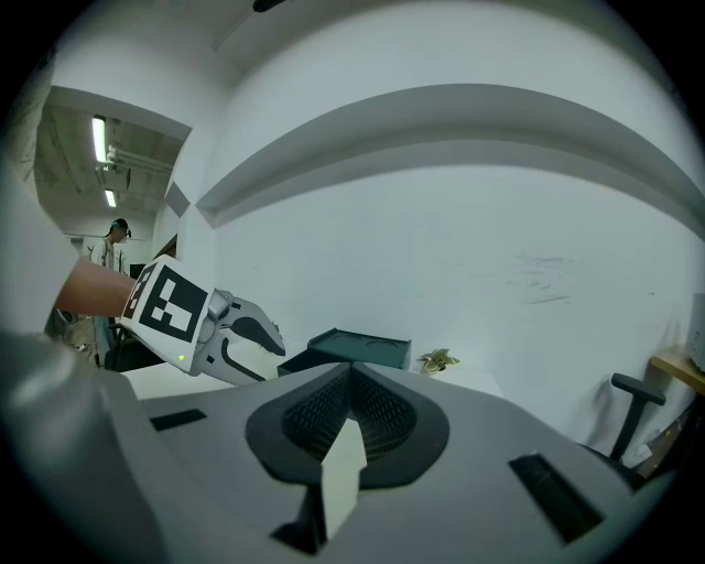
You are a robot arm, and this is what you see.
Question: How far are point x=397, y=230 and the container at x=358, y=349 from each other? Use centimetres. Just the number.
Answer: 33.5

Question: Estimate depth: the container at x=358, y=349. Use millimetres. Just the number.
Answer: 394

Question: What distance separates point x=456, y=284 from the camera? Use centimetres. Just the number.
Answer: 38.3

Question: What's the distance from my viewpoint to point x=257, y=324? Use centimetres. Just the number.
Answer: 20.7

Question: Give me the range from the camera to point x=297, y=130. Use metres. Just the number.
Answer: 0.416

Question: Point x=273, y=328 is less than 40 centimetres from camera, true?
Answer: Yep

